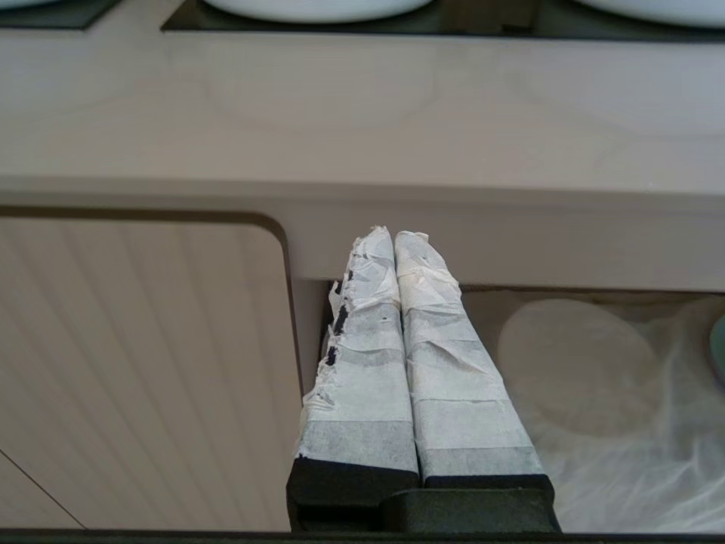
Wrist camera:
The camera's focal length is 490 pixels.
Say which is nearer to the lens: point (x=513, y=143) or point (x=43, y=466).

point (x=513, y=143)

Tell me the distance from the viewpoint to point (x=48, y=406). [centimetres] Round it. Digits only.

52

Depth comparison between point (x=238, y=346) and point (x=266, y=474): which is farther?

point (x=266, y=474)

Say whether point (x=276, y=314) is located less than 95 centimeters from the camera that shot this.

yes

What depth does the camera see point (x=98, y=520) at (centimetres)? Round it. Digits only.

78

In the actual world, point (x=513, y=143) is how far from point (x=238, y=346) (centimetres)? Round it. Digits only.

28

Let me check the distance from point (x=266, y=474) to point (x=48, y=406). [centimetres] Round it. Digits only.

26

